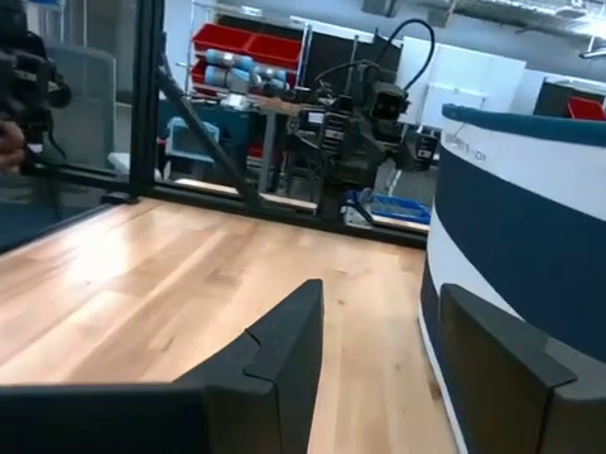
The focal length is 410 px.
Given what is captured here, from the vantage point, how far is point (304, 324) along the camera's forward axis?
77 mm

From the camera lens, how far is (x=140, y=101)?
29.20 inches

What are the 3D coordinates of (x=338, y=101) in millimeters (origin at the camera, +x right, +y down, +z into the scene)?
(60, -203, 658)

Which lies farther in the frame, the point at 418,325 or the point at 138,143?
the point at 138,143

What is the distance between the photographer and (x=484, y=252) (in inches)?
9.62

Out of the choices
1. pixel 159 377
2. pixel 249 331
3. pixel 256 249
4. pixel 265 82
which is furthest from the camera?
pixel 265 82

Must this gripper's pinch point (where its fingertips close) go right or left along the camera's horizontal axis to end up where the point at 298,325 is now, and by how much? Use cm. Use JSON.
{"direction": "left", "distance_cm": 2.2}

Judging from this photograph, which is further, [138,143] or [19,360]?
[138,143]

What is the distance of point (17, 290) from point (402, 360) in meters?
0.40

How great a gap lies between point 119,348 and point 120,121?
1.38 meters

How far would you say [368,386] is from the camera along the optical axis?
14.54 inches

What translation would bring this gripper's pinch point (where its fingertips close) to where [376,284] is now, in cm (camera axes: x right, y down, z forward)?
(8.6, 6.4, 47.6)

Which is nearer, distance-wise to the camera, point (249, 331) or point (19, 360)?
point (249, 331)

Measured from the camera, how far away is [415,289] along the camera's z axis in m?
0.59

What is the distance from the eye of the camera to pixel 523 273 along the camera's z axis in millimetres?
198

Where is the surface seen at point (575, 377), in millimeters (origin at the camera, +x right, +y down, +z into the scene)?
(41, 23, 57)

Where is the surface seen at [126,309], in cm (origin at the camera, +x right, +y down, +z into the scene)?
(-17.9, 8.5, 43.7)

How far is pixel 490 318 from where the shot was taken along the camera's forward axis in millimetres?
79

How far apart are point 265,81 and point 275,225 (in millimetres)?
2602

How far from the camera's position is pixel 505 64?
175.22 inches

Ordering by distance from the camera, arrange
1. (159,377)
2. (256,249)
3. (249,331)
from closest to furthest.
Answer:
(249,331) < (159,377) < (256,249)

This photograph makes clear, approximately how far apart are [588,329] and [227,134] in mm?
2547

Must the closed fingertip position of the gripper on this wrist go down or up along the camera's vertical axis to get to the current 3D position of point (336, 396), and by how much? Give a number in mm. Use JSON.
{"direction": "down", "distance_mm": 129}

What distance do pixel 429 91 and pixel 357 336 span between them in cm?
492.8

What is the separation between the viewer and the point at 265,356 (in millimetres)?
65

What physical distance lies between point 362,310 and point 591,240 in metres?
0.37

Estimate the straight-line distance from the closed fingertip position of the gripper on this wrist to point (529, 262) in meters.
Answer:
0.12
